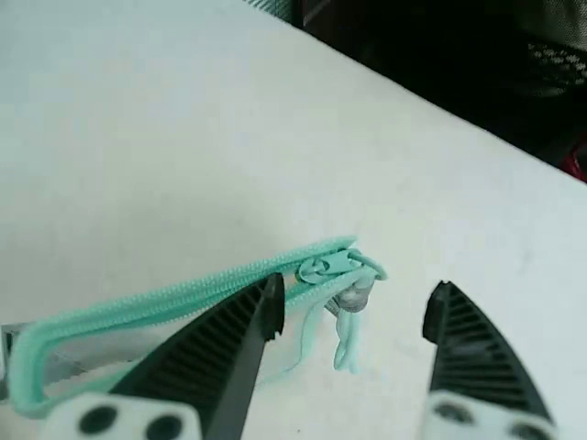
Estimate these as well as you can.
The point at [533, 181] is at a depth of 0.452 metres.
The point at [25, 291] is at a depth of 0.346 metres.
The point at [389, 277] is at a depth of 0.385 metres.
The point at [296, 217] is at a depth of 0.403 metres.
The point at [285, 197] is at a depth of 0.412 metres.
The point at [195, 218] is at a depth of 0.391 metres.
